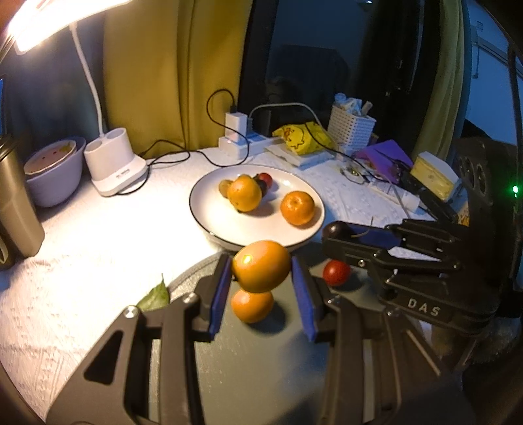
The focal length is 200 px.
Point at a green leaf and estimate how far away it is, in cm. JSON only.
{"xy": [157, 298], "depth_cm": 16.2}
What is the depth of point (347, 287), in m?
0.202
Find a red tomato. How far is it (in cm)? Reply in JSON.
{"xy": [336, 272], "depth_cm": 18.9}
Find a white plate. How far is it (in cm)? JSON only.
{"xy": [233, 229], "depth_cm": 24.4}
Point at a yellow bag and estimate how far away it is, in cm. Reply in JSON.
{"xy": [296, 136], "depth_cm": 39.0}
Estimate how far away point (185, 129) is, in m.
0.374
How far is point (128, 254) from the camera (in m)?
0.194
